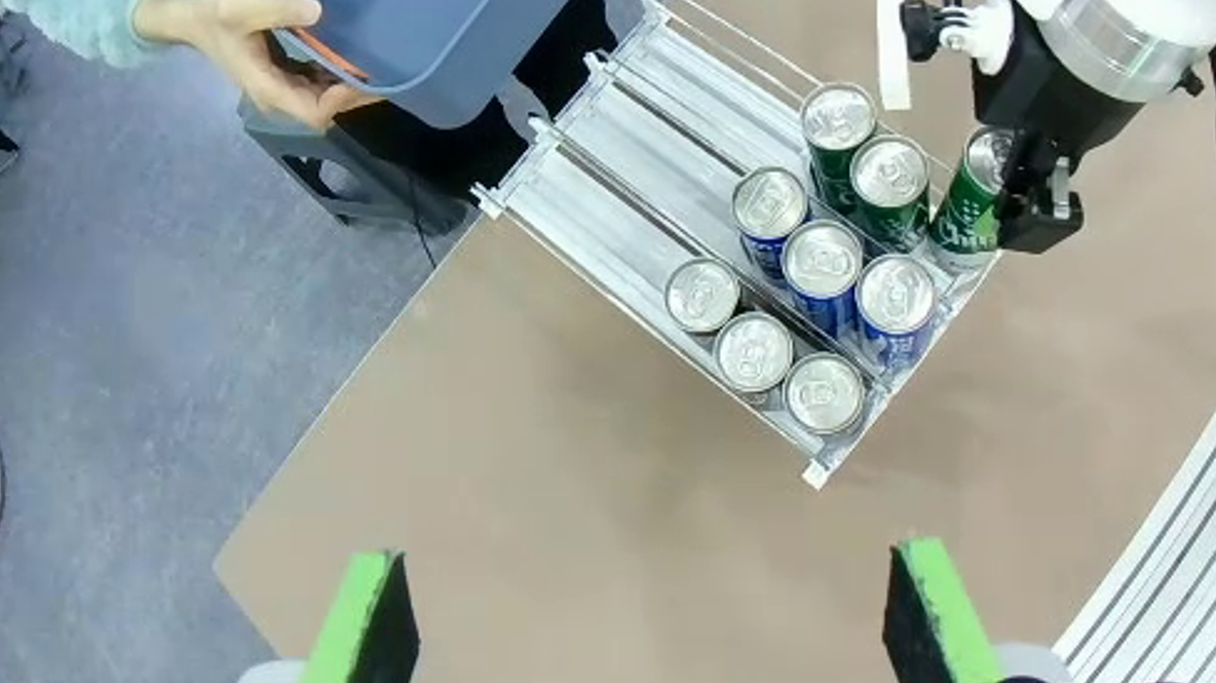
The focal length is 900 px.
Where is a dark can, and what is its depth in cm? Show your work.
Position in the image: (823, 262)
Opposite edges: (786, 279), (855, 279)
Size in the image = 855 − 786 = 69 px
Physical size ≈ 4.4 cm
Depth = focal length × physical size / size in the image = 900 × 4.4 / 69 = 57.4 cm
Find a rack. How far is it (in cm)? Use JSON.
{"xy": [624, 188], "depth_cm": 75.8}
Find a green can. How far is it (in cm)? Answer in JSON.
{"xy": [965, 220], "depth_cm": 55.0}
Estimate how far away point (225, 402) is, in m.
1.812
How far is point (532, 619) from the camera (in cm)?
68.4
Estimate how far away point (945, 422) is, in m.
0.654
